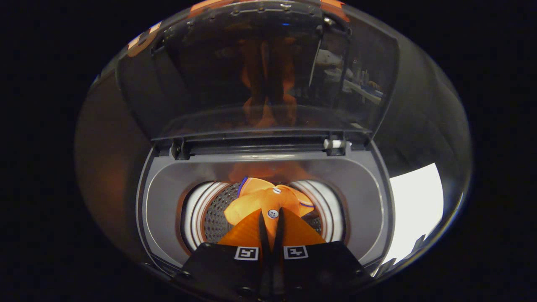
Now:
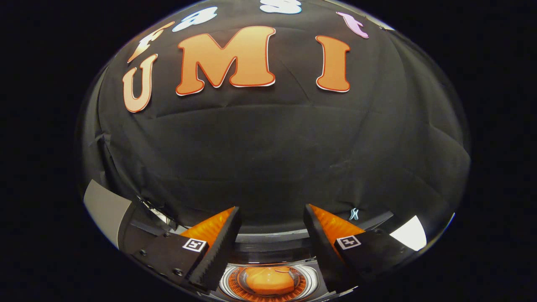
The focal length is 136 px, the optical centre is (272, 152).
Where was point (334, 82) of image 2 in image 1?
out of view
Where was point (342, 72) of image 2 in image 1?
out of view
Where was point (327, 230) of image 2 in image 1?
on the gripper
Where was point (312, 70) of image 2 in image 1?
out of view
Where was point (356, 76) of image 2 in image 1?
out of view
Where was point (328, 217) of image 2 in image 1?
on the gripper
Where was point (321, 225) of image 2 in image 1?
on the gripper
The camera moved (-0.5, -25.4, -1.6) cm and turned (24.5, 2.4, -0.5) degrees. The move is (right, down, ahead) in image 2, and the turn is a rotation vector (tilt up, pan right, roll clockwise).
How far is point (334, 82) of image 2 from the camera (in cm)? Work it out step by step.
Match in image 1: out of view, so can't triangulate
Depth by eye ≈ 43.2 cm
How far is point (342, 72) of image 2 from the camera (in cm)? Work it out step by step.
Match in image 1: out of view, so can't triangulate
Depth by eye ≈ 40.7 cm
